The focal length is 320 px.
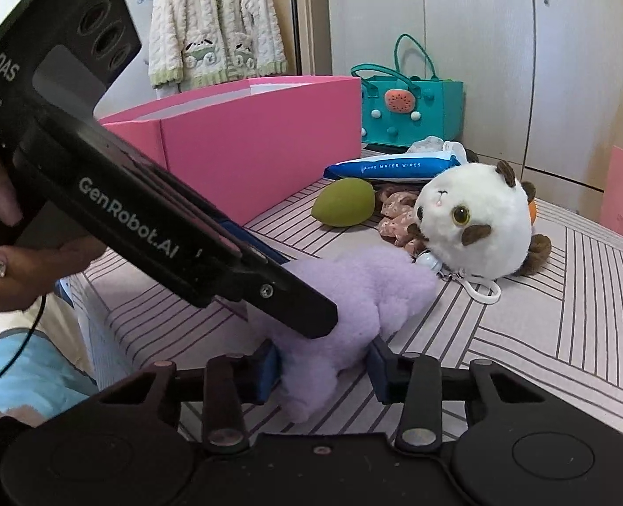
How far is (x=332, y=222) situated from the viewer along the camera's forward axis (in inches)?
10.49

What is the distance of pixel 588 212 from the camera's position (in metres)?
0.780

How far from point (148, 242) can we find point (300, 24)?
56.69 inches

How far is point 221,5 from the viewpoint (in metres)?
0.965

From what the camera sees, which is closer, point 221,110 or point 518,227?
point 518,227

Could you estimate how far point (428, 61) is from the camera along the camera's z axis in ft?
2.844

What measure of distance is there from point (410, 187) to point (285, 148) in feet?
0.400

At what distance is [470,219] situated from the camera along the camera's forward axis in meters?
0.175

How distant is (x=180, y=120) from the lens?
197 mm

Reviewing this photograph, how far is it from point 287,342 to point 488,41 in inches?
41.33

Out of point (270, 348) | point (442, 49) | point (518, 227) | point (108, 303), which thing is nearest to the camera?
point (270, 348)

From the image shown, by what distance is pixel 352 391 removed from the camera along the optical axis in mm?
149

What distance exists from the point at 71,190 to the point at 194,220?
0.035 meters

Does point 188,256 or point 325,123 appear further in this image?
point 325,123

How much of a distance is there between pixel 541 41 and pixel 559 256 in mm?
864

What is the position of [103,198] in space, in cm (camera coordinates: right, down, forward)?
(-5.3, -1.4, 7.1)

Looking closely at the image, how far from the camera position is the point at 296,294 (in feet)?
0.403

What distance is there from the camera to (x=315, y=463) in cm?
4.9

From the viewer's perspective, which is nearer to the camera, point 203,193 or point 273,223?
point 203,193

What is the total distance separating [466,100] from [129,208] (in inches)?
42.14

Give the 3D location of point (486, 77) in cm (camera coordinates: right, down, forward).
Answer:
(52.9, -54.7, 79.2)

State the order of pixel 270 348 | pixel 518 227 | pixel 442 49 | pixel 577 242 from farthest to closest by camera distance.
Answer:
pixel 442 49, pixel 577 242, pixel 518 227, pixel 270 348

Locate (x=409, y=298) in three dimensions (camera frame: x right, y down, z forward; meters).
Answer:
(0.052, 0.024, 0.165)
